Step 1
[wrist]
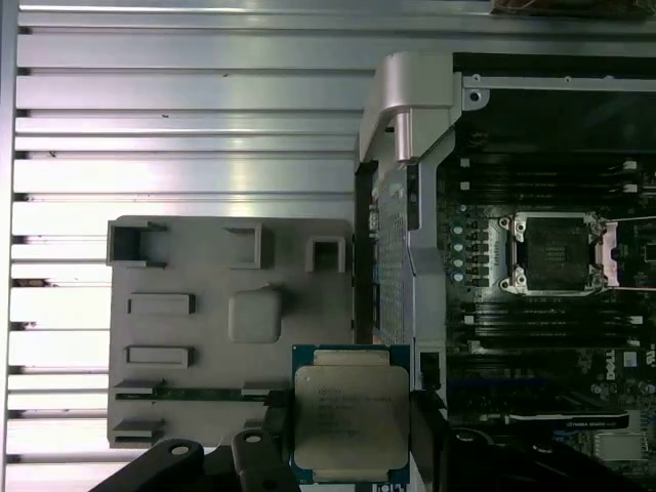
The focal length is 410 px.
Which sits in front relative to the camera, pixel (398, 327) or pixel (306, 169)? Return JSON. {"result": "pixel (398, 327)"}
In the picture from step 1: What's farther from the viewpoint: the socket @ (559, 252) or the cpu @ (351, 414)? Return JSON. {"result": "socket"}
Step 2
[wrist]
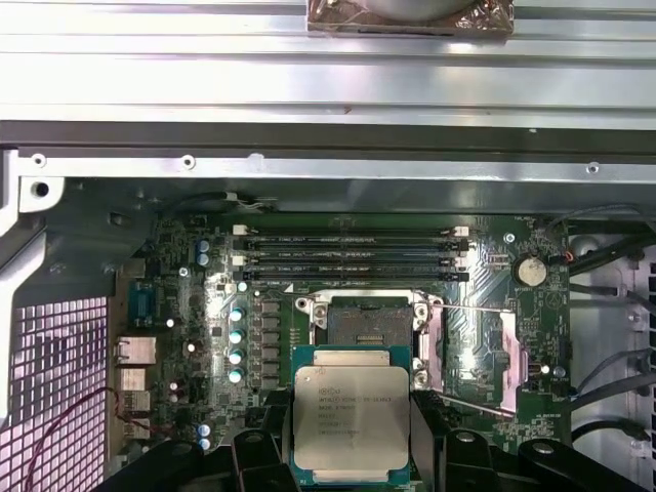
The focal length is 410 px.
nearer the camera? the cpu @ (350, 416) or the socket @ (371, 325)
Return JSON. {"result": "cpu"}
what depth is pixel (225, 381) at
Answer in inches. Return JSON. {"result_in": 11.1}
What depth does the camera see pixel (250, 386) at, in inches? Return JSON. {"result_in": 11.1}
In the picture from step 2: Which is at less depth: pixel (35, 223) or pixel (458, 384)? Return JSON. {"result": "pixel (35, 223)"}
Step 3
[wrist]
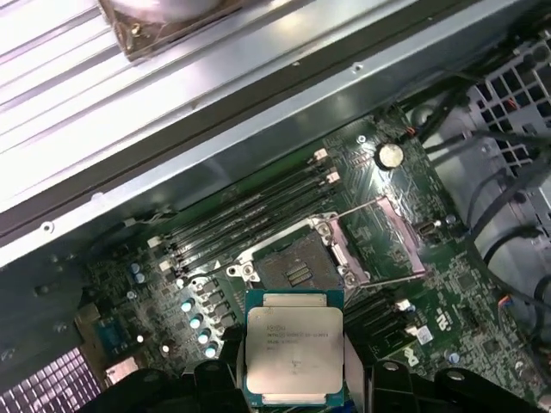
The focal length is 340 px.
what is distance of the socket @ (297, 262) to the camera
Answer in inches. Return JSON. {"result_in": 11.1}
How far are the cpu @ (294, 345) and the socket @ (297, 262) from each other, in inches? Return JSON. {"result_in": 5.4}
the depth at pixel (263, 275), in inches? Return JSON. {"result_in": 11.0}
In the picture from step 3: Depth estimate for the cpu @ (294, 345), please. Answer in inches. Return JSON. {"result_in": 5.8}
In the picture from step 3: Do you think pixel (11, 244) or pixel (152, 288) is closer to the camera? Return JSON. {"result": "pixel (11, 244)"}
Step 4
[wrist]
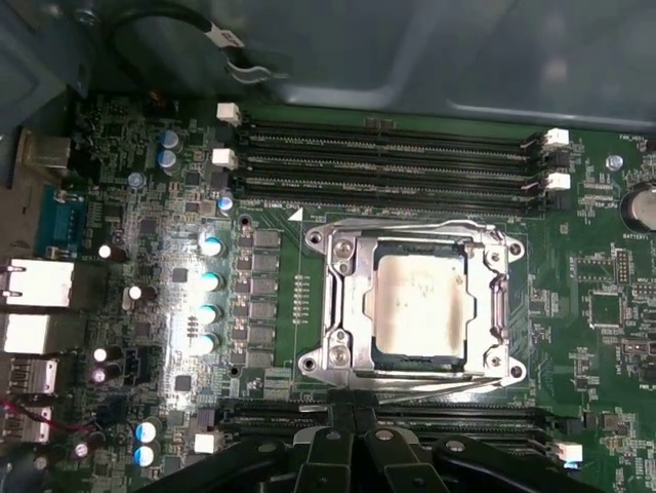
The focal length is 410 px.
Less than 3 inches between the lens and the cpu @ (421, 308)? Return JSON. {"result": false}
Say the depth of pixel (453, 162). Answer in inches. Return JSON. {"result_in": 7.6}
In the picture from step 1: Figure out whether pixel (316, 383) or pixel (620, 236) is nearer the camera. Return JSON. {"result": "pixel (316, 383)"}
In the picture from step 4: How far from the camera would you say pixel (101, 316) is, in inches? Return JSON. {"result_in": 6.9}
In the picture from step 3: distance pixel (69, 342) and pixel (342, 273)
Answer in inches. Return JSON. {"result_in": 8.2}
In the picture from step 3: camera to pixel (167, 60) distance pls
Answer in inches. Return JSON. {"result_in": 12.1}
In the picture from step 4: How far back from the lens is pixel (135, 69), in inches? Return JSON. {"result_in": 6.4}
